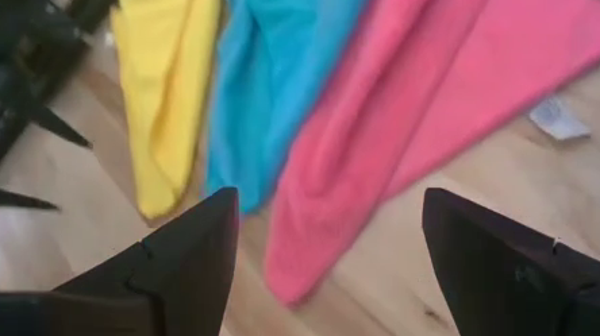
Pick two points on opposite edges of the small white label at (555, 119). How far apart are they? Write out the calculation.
Physical size ≈ 2.6 cm
Edge pixels: (541, 104), (573, 138)
Apparent size = √((573 − 541)² + (138 − 104)²) = 47 px
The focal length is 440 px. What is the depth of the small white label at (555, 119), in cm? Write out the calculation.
Distance from the camera = focal length × physical size ÷ apparent size = 440 × 2.6 ÷ 47 = 24.3 cm
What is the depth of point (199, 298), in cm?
7.4
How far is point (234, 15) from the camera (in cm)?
42.1
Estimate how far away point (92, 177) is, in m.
0.457
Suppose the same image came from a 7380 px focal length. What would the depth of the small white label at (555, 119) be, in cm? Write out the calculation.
Distance from the camera = focal length × physical size ÷ apparent size = 7380 × 2.6 ÷ 47 = 408.3 cm
